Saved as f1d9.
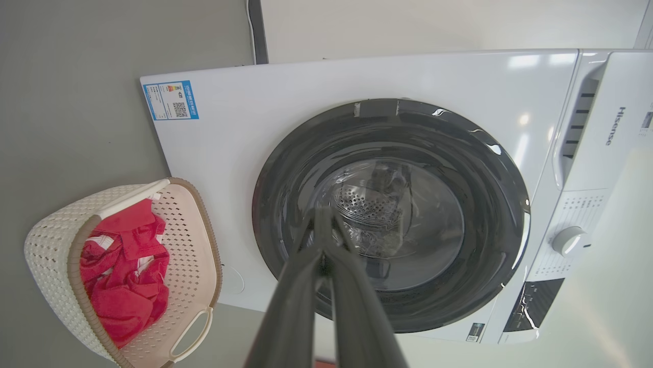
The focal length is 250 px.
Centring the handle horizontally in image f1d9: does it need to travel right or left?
right
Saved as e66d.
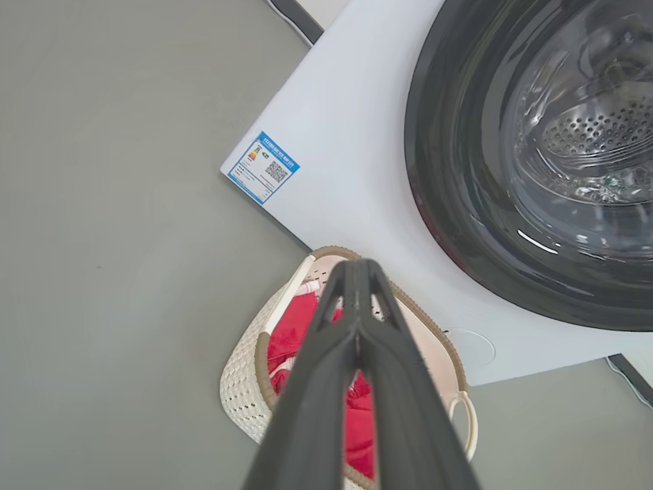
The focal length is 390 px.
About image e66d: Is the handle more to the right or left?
right
